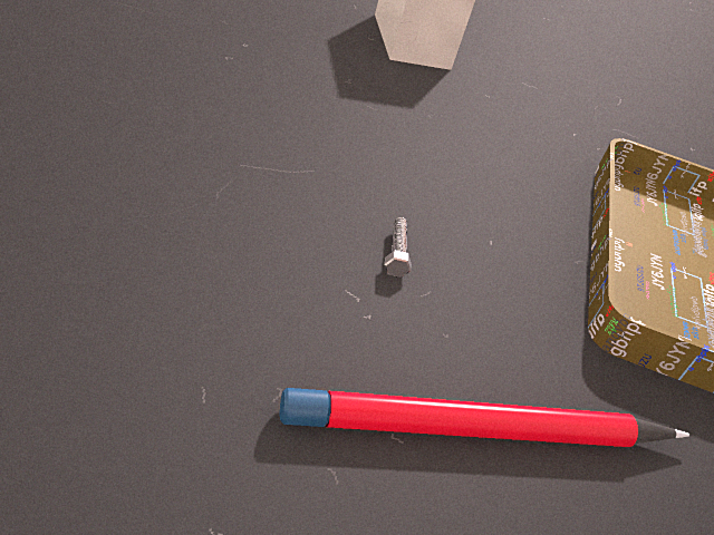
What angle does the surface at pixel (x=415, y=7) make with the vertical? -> 0 deg.
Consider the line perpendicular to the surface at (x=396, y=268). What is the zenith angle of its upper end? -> 90 deg.
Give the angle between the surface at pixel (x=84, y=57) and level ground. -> 0 deg.
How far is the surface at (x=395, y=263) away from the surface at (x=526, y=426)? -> 0.081m.
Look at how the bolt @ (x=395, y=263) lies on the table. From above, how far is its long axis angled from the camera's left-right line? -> 85 deg.
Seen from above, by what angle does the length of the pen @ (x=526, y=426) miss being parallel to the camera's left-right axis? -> 5 deg.
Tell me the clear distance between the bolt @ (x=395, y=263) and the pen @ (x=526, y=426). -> 0.064m.
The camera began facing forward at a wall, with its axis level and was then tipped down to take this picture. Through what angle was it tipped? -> 40 deg.
